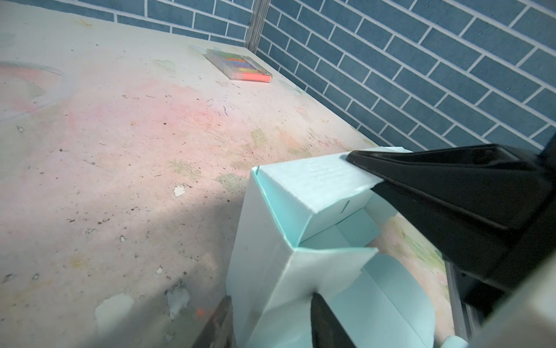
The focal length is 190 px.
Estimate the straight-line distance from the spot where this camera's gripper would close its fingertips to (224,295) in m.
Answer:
0.07

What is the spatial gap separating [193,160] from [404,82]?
1.965 feet

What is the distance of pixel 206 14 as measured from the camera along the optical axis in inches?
21.78

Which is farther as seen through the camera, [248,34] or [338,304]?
[248,34]

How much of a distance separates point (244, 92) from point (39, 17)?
12.65 inches

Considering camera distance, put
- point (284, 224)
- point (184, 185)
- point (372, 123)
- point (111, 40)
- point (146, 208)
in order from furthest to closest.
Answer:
point (372, 123) > point (111, 40) > point (184, 185) > point (146, 208) > point (284, 224)

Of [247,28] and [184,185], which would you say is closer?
[184,185]

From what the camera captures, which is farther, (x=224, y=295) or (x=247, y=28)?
(x=247, y=28)

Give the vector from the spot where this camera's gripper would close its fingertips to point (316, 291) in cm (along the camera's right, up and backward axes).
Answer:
(2.5, 0.1, -0.9)

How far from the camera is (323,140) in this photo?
41.9 centimetres

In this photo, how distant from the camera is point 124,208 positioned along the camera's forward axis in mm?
161

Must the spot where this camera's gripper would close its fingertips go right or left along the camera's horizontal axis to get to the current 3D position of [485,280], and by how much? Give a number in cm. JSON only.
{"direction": "right", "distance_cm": 9.2}

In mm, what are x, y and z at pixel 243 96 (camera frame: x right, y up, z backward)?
(-56, 180, -403)

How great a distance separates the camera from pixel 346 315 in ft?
0.57

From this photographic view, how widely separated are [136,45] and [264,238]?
1.498 ft

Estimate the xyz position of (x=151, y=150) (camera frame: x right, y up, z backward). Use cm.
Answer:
(-13.0, 4.1, -21.3)

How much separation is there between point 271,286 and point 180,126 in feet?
0.80

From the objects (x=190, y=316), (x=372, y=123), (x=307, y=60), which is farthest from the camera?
(x=307, y=60)

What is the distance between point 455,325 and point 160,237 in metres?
0.33

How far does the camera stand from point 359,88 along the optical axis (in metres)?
0.59

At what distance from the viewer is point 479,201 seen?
8.0 cm

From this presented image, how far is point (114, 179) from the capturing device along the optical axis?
17.4 centimetres

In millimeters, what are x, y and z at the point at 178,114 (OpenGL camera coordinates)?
(-129, 99, -275)

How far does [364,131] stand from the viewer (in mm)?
631

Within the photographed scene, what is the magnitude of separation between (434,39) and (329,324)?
0.67 metres

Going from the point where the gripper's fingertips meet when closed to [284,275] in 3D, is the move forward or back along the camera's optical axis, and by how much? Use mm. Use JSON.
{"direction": "back", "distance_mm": 18}

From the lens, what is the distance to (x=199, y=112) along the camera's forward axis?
11.82 inches
